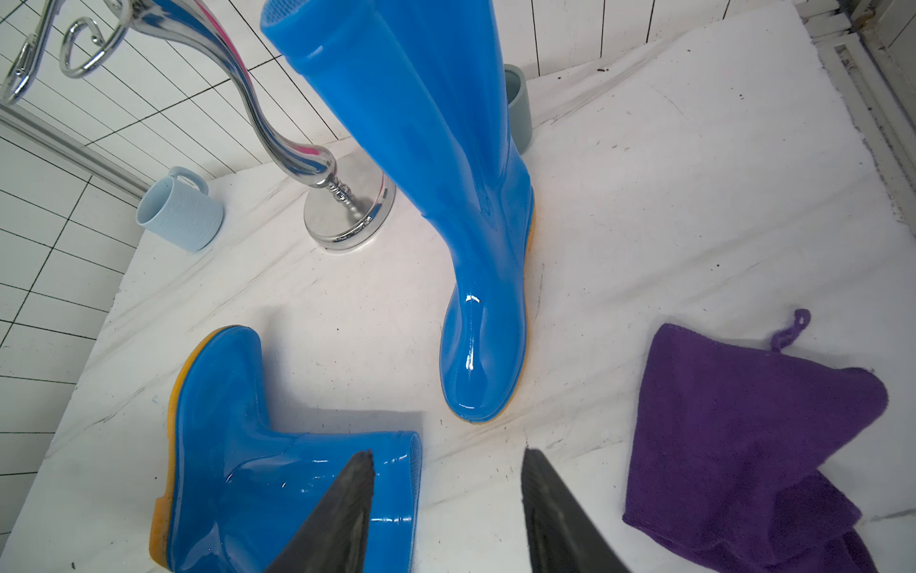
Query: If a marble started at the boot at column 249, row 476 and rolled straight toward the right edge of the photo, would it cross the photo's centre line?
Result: yes
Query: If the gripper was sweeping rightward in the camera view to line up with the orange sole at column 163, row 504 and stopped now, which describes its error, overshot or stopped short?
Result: overshot
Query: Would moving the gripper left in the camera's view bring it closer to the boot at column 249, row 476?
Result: yes
